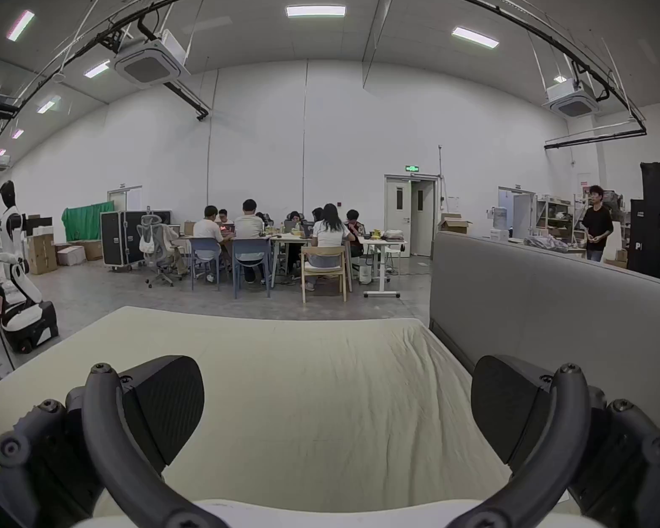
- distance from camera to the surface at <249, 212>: 3.13 m
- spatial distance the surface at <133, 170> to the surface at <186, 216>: 2.62 m
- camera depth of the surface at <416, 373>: 0.82 m
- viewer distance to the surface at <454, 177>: 5.73 m
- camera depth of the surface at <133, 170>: 5.32 m
